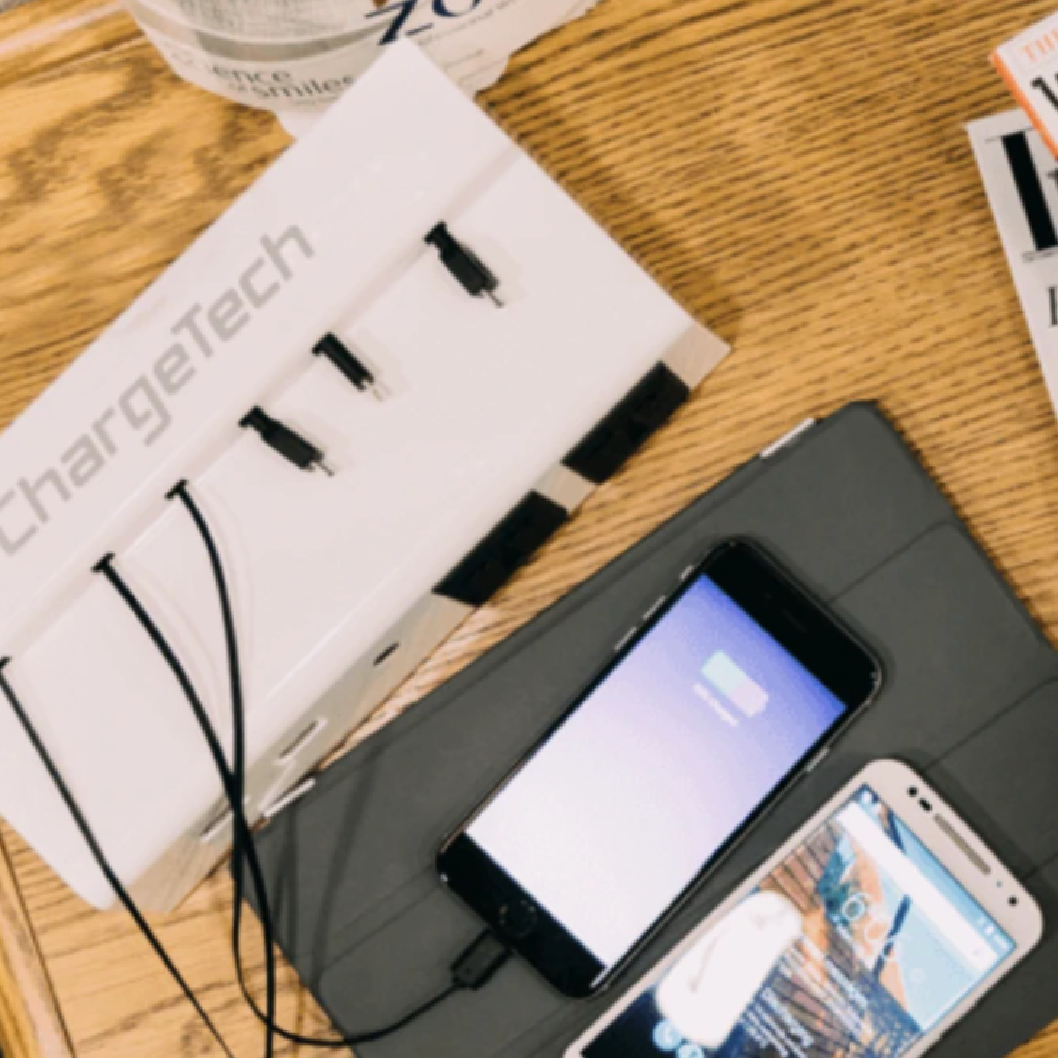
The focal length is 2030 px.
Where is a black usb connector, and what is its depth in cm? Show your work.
Pixel: (286, 441)
Opposite edges: (247, 415), (333, 473)
Size in pixels = sqrt((333 - 247)^2 + (473 - 415)^2) = 104 px
True size: about 2.9 cm
Depth = focal length * true size / size in pixels = 2030 * 2.9 / 104 = 56.6 cm
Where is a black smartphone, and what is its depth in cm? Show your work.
Pixel: (659, 767)
Opposite edges: (502, 936), (812, 597)
Size in pixels = sqrt((812 - 502)^2 + (936 - 597)^2) = 459 px
True size: about 13.7 cm
Depth = focal length * true size / size in pixels = 2030 * 13.7 / 459 = 60.6 cm
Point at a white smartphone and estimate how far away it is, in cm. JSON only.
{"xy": [801, 999], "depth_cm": 60.1}
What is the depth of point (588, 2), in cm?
60.1
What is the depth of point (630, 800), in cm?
60.6
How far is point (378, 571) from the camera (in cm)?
56.5
